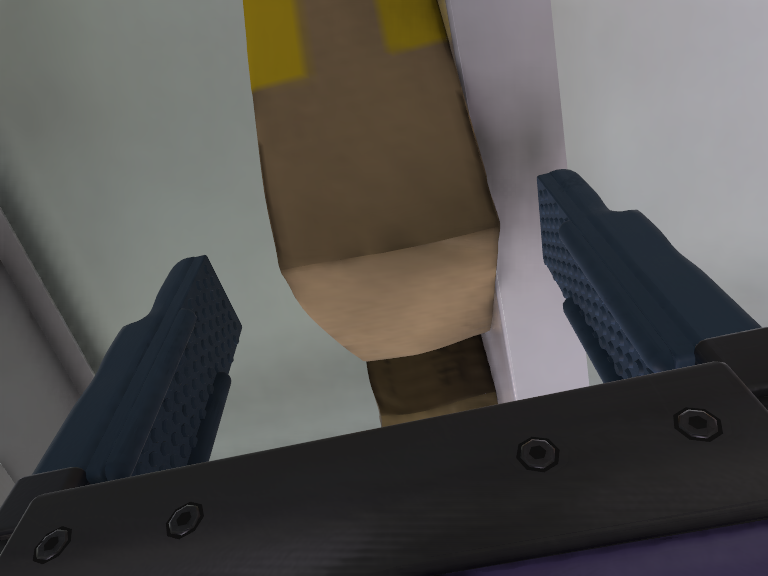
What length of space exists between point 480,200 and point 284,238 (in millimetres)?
58

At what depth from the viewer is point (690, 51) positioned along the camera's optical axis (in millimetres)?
460

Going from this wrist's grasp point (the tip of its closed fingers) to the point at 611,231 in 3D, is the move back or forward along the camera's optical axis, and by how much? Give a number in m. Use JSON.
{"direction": "back", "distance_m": 0.045}

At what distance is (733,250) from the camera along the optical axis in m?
0.54

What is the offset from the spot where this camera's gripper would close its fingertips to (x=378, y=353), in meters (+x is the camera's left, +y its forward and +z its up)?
(0.001, 0.098, -0.041)

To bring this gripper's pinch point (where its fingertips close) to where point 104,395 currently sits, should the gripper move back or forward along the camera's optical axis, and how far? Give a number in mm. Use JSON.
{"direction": "back", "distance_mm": 49}

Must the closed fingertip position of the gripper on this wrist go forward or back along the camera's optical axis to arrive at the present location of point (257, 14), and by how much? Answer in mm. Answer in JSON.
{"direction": "forward", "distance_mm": 33}

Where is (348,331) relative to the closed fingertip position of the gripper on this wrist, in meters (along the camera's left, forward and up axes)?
(0.013, 0.057, -0.027)

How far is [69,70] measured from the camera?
0.47 m

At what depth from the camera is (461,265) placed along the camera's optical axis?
0.540 feet

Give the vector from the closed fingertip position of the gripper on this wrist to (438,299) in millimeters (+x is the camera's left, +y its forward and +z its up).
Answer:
(-22, 39, -14)

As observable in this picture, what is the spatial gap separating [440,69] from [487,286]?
0.08 metres

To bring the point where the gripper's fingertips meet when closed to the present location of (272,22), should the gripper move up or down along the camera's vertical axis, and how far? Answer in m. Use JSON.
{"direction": "up", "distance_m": 0.085}

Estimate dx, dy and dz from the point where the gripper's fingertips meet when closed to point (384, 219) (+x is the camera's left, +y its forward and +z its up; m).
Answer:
(-0.002, -0.004, 0.010)

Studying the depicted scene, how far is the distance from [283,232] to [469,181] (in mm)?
57

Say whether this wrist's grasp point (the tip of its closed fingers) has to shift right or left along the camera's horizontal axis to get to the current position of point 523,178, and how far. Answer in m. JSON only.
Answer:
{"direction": "right", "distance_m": 0.050}

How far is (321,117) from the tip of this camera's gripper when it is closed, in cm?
5.1

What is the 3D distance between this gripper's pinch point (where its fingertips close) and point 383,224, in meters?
0.01

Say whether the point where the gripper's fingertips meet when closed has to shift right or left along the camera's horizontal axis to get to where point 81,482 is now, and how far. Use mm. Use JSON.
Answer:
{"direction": "left", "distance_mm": 49}

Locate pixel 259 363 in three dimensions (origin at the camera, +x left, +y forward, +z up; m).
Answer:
(0.143, 0.595, -0.087)
